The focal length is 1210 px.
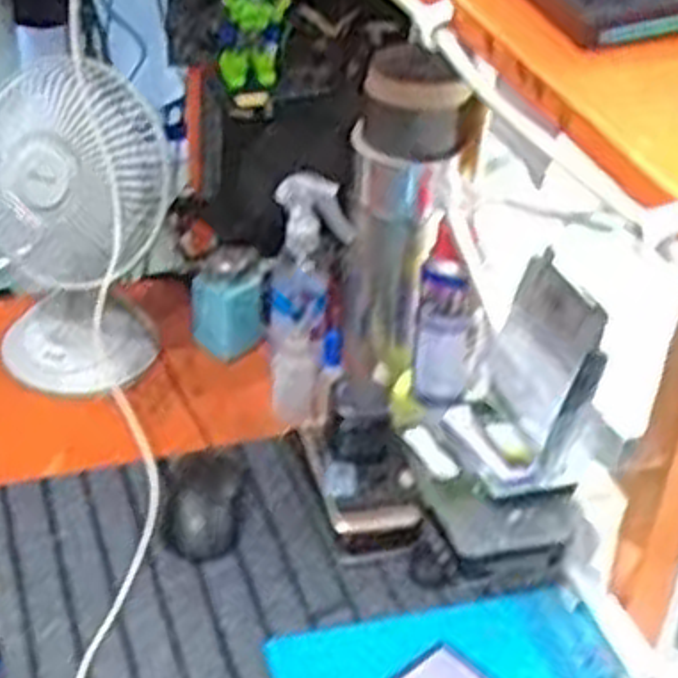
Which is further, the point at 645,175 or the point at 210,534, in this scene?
the point at 210,534

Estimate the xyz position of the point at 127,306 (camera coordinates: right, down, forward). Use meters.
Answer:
(-0.220, -0.033, 1.244)

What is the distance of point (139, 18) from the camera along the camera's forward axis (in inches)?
44.35

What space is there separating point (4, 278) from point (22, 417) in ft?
2.461

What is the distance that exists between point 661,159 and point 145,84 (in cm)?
80.2

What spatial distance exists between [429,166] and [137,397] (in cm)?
34.6

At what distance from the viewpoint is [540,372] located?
93.3 centimetres

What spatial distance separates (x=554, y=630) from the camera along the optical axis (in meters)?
0.938

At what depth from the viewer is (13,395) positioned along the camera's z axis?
1.168m

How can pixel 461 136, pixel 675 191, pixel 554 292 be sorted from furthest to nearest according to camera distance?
1. pixel 461 136
2. pixel 554 292
3. pixel 675 191

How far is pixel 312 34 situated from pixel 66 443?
1.439 feet

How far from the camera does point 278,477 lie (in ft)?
3.445

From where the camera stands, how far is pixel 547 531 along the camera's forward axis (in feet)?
3.177

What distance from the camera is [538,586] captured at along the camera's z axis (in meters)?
0.974

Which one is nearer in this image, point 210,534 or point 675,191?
point 675,191

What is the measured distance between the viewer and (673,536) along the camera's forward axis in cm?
94.9

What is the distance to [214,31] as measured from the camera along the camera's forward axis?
1116 millimetres

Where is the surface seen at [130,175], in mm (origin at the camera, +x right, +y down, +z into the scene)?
(-182, -143, 1047)

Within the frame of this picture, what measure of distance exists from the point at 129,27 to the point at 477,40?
63.9cm

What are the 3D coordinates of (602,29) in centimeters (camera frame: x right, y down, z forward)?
(10.5, -12.6, 52.0)

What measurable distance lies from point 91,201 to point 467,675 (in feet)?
1.674

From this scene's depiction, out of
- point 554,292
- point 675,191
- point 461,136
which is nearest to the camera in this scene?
point 675,191
